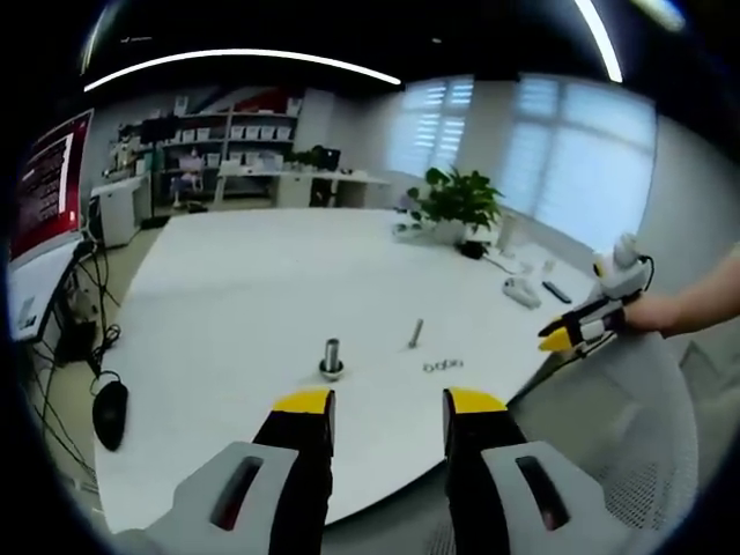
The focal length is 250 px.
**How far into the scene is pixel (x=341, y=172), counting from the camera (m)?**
3.494 m.

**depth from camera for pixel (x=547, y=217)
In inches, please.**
81.2 in.

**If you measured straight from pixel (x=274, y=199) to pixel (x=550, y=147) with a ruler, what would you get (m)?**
3.475 m.

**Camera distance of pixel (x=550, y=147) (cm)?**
186.4 cm.

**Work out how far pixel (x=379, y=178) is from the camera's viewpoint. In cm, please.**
376.8 cm.

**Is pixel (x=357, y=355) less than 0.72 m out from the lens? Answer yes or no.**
Yes.

